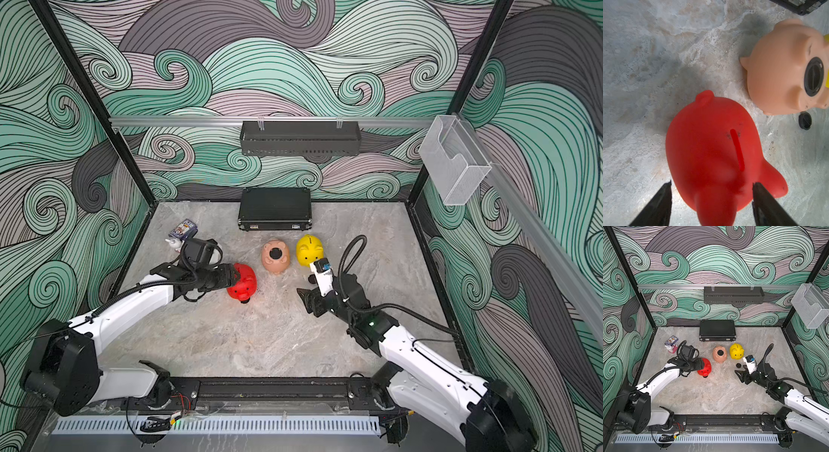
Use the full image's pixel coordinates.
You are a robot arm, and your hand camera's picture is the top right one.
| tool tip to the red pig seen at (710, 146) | 2.8 centimeters. |
